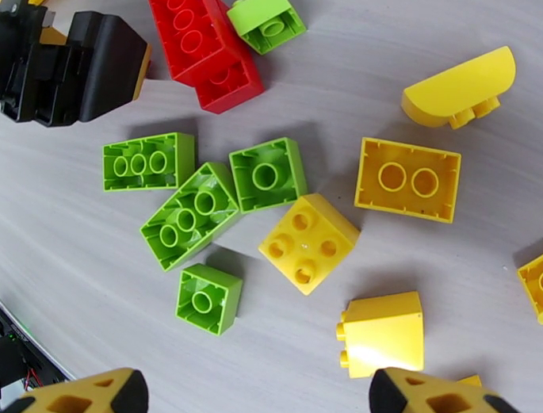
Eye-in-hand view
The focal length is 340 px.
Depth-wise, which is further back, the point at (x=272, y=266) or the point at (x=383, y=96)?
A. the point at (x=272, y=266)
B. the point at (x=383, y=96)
A.
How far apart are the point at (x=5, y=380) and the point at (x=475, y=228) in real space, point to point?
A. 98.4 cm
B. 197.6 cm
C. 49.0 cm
C.
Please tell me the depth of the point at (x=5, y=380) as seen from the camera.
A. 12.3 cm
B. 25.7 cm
B.
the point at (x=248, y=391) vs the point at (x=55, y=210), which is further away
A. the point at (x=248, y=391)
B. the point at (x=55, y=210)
B.
